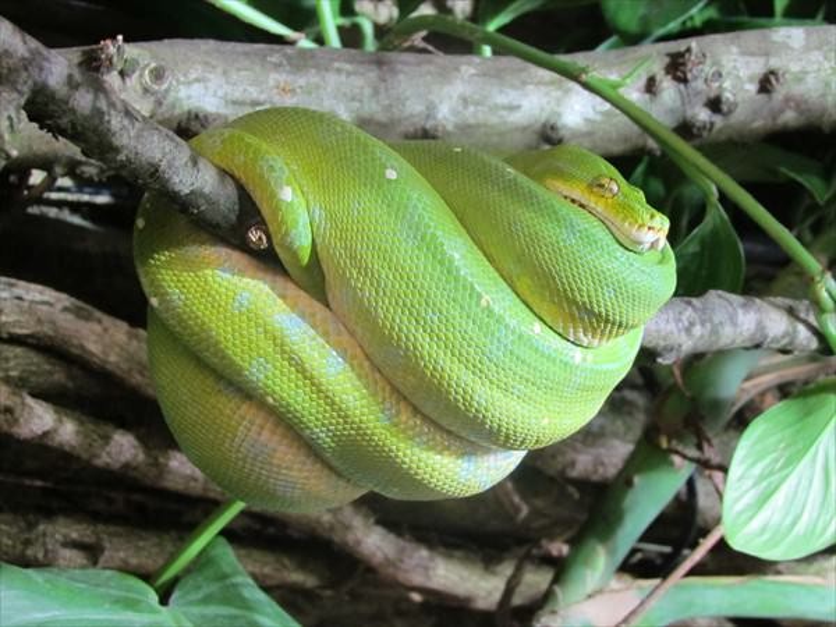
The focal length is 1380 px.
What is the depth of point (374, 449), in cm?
40.1
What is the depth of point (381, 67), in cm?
52.0
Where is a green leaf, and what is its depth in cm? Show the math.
Position in the image: (785, 478)
Opposite edges: (764, 558), (811, 386)
Span in pixels = sqrt((811 - 764)^2 + (558 - 386)^2) = 178 px
Physical span ≈ 6.5 cm
Depth = focal length * physical span / span in pixels = 1380 * 6.5 / 178 = 50.4 cm
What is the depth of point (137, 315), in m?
0.565
